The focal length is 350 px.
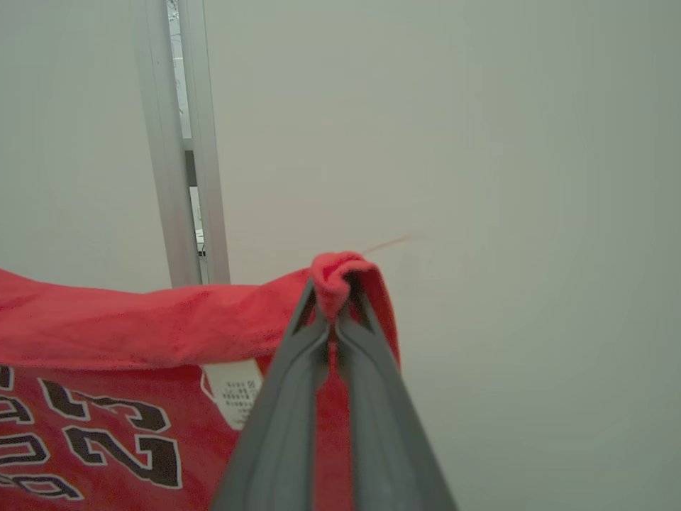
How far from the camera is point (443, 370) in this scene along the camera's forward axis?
1.698 ft

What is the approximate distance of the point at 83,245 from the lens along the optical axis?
47.1 cm

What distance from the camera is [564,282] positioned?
0.491 metres

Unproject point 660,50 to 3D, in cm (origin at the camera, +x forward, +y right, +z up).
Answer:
(42.6, 39.2, 25.1)

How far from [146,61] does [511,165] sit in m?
0.478

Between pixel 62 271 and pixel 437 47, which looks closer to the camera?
pixel 437 47

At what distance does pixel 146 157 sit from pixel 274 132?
0.174 metres

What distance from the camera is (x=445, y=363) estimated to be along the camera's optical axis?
20.28 inches

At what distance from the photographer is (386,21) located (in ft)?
1.357

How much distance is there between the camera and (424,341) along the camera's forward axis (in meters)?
0.508

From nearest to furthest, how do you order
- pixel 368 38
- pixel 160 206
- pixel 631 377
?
1. pixel 368 38
2. pixel 160 206
3. pixel 631 377

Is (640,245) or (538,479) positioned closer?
(640,245)

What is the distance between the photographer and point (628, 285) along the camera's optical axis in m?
0.493

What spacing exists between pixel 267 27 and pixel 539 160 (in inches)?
14.83

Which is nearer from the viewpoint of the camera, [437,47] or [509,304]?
[437,47]

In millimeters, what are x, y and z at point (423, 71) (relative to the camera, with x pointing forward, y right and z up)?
(428, 100, 224)

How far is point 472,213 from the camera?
1.540 ft

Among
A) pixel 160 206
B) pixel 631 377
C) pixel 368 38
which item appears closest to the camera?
pixel 368 38

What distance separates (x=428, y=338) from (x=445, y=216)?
0.174m

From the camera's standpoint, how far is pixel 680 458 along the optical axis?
1.825 feet

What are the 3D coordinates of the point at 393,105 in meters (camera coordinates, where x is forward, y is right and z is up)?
(0.436, 0.065, 0.187)

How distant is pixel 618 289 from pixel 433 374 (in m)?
0.279

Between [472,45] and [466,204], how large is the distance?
0.628ft
